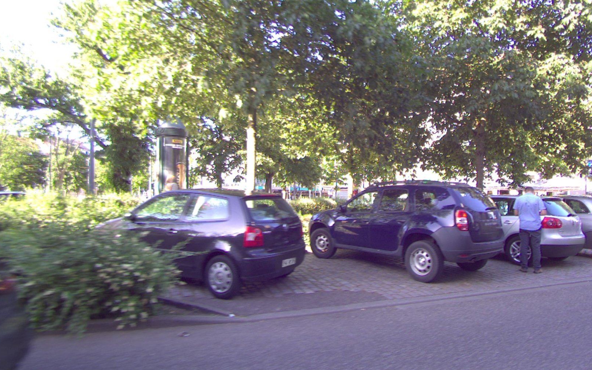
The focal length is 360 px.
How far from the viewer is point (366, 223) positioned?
694 cm

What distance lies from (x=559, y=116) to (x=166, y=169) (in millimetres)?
16044

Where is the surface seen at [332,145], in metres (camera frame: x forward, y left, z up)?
(16.94, -1.76, 1.78)

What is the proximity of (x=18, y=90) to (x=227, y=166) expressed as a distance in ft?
77.1

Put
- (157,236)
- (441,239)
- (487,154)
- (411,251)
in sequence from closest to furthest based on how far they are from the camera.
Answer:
(157,236)
(441,239)
(411,251)
(487,154)

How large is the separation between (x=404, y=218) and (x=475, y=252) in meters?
1.25

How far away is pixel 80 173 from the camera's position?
7474 centimetres

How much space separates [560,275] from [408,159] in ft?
21.4

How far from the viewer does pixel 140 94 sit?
356 inches

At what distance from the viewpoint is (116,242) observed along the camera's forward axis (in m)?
4.21

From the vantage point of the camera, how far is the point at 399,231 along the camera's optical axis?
623 centimetres

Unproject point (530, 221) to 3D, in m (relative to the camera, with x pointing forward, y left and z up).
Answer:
(6.73, -4.57, -0.68)

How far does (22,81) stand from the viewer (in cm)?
3292

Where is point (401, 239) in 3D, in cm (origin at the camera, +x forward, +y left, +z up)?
(636, -190, -93)

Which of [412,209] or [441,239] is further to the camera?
[412,209]

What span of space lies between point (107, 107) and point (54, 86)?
95.1 feet

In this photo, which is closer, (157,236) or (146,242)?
(157,236)

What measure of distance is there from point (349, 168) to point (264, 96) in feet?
38.0

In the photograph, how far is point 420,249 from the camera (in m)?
6.37

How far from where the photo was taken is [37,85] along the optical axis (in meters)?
33.0

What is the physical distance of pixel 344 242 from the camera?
751 cm

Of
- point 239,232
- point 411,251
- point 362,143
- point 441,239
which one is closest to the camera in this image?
point 239,232
